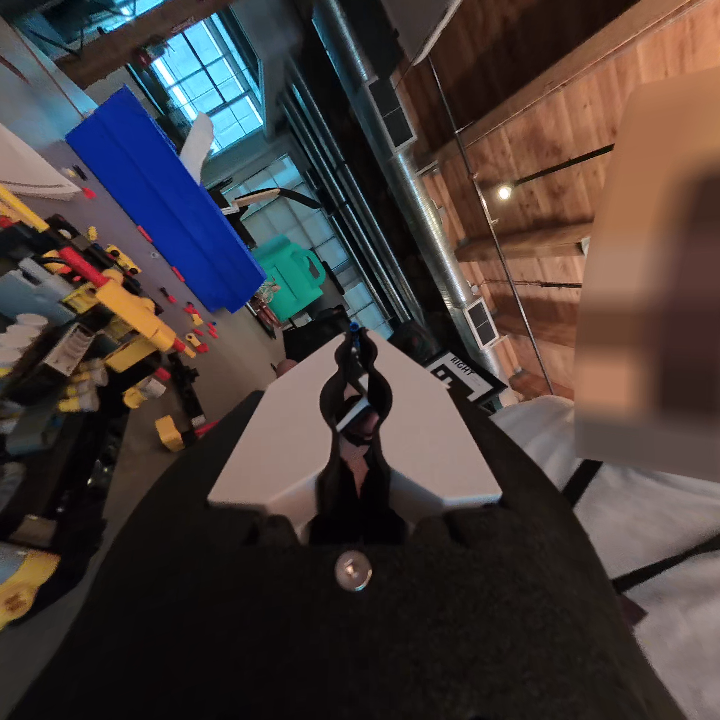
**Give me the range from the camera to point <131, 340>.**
~140 mm.

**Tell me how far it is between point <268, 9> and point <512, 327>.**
~5538 mm.

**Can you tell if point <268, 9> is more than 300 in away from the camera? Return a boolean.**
False

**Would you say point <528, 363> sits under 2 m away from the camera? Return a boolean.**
False

